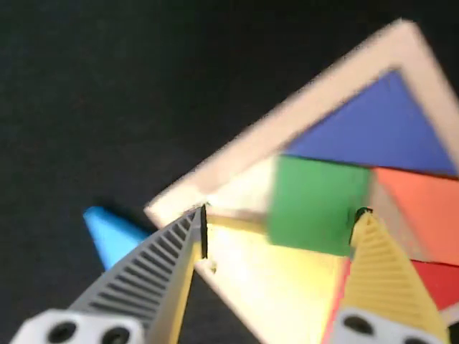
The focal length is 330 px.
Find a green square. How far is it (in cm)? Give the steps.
Position in the image: (318, 203)
Edges: (309, 250), (325, 161)
Apparent size = sqrt((325 - 309)^2 + (250 - 161)^2) = 90 px
True size ≈ 3.8 cm
Distance = focal length * true size / apparent size = 330 * 3.8 / 90 = 13.9 cm
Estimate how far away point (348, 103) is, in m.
0.119
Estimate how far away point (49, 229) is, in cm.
15.1
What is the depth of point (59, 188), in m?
0.144
